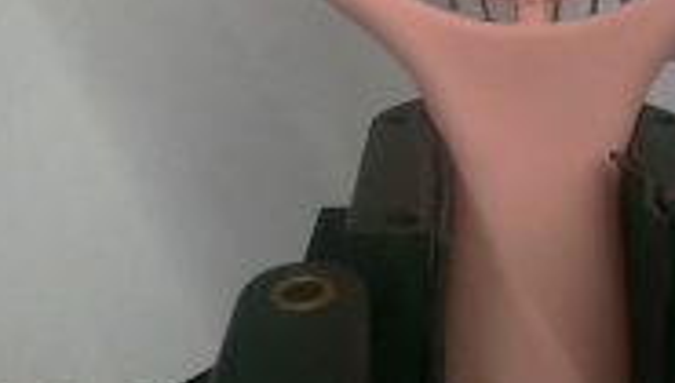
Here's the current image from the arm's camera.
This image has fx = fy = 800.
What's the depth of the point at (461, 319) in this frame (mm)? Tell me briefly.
Its depth is about 77 mm.
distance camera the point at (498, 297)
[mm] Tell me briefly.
Approximately 76 mm.
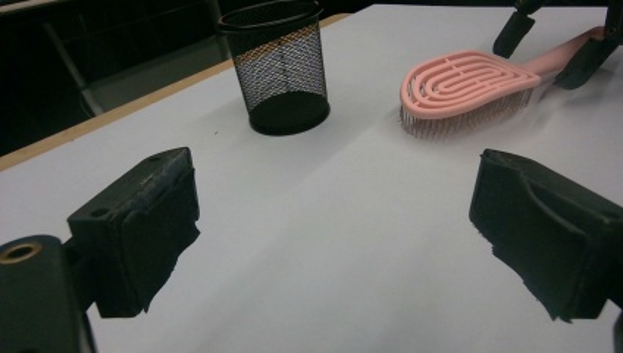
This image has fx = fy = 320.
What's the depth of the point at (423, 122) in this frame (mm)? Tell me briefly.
Its depth is about 286 mm.
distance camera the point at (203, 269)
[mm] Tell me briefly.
Approximately 192 mm.
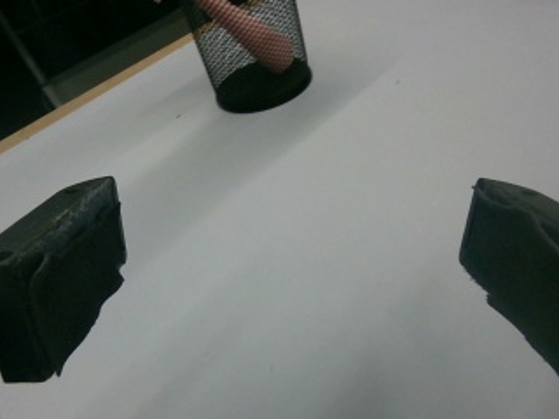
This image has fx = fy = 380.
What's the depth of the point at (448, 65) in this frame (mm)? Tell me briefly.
Its depth is about 278 mm.
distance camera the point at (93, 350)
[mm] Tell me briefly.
Approximately 174 mm.
